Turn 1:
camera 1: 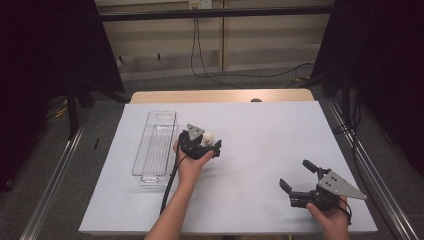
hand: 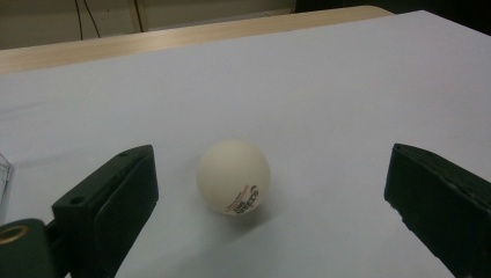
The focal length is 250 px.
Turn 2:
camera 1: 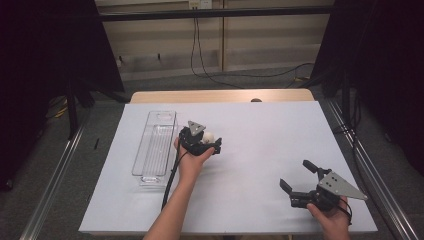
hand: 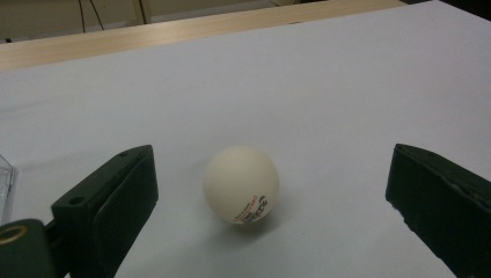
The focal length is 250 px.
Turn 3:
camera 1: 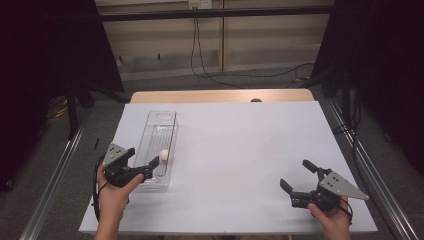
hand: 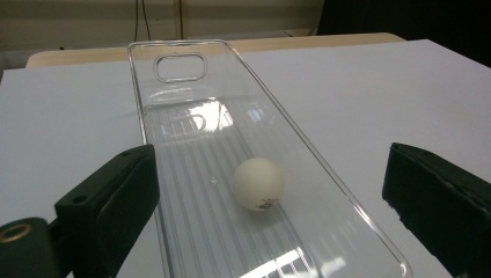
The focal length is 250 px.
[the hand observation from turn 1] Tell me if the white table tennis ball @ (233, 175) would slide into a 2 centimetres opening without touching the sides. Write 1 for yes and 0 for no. 0
